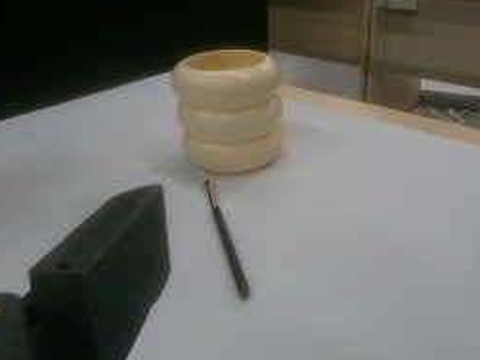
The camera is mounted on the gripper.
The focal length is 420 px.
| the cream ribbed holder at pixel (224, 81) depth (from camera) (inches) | 14.0 |
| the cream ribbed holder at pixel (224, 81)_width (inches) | 3.8 |
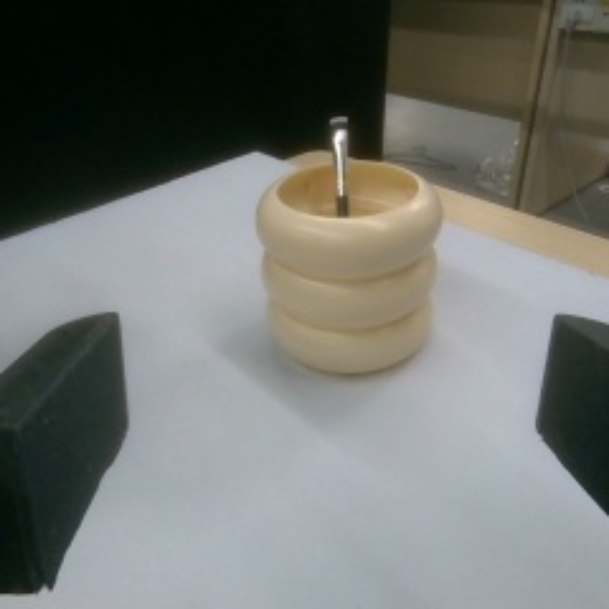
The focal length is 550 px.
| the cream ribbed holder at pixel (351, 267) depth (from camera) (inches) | 11.0 |
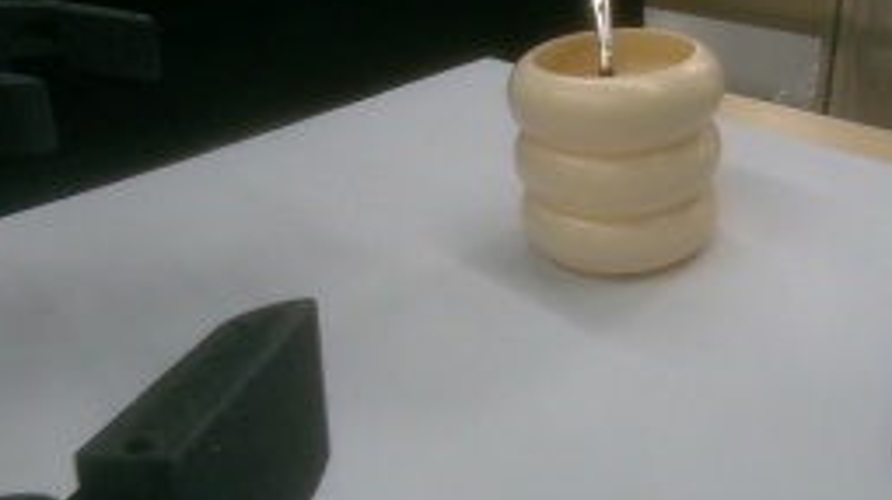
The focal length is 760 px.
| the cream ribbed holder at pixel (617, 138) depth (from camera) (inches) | 13.2 |
